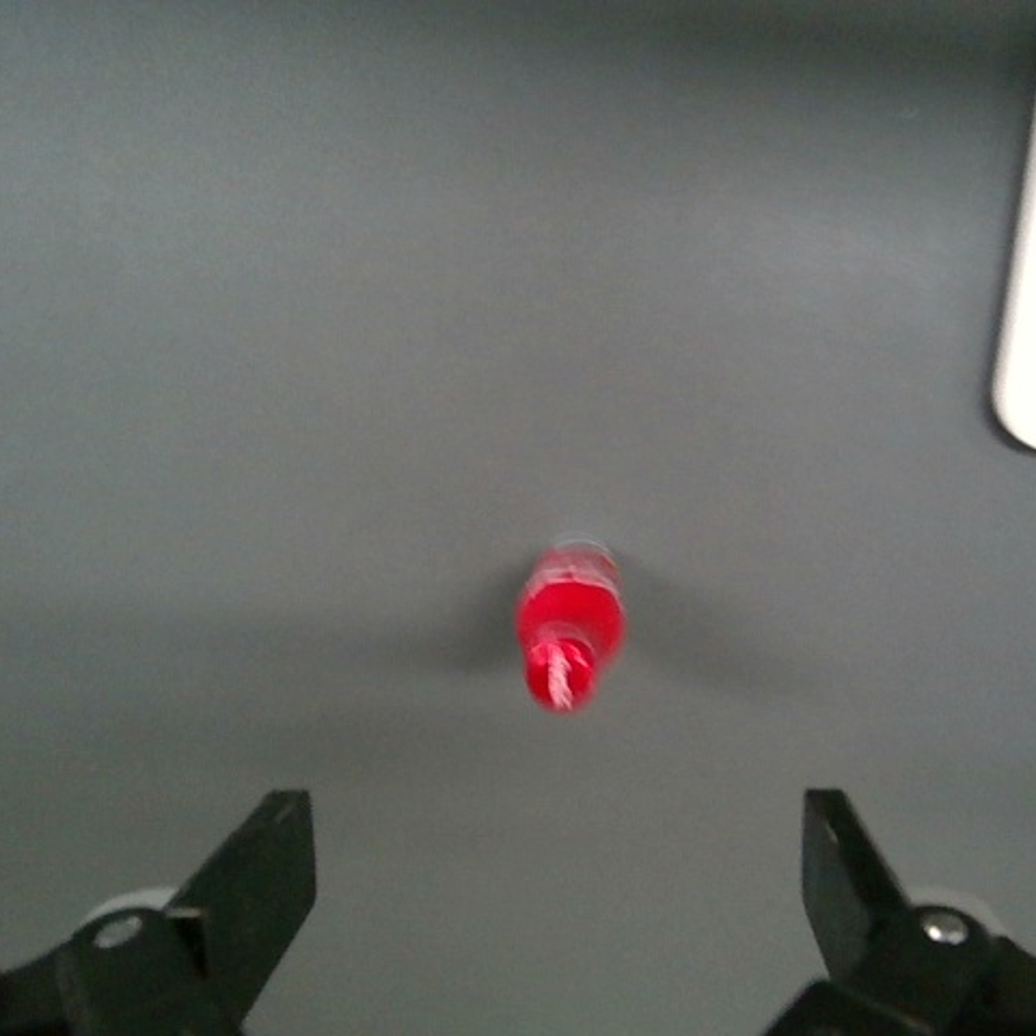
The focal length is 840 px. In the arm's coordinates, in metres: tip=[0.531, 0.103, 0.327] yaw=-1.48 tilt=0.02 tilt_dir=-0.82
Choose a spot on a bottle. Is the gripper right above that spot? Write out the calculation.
Bottle: at (570, 614)
Spot straight below the gripper: (579, 546)
Error right in the picture ~ -0.003 m
Error up in the picture ~ -0.019 m
Picture right, in the arm's axes = (cos(yaw), sin(yaw)) = (cos(-1.48), sin(-1.48)) = (0.091, -0.996)
Picture up, in the arm's axes = (-sin(yaw), cos(yaw)) = (0.996, 0.091)
Move = error right * picture right + error up * picture up = -0.003 * (0.091, -0.996) + (-0.019) * (0.996, 0.091) = (-0.019, 0.001) m
Goal = tip + move = (0.531, 0.103) + (-0.019, 0.001) = (0.512, 0.104) m
Distance to move = sqrt((-0.019)**2 + 0.001**2) = 0.019 m
Lined up (within 0.02 m)? 0.019 < 0.02, so yes
